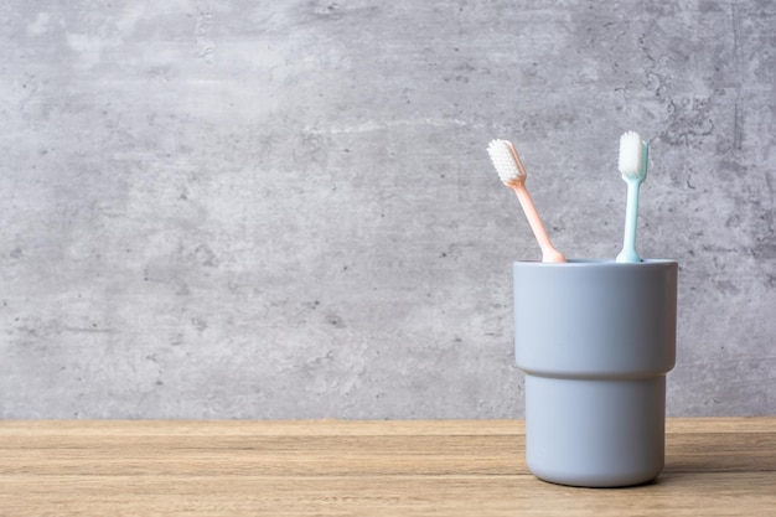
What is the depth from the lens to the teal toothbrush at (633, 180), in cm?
112.2
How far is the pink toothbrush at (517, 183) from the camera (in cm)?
112.1
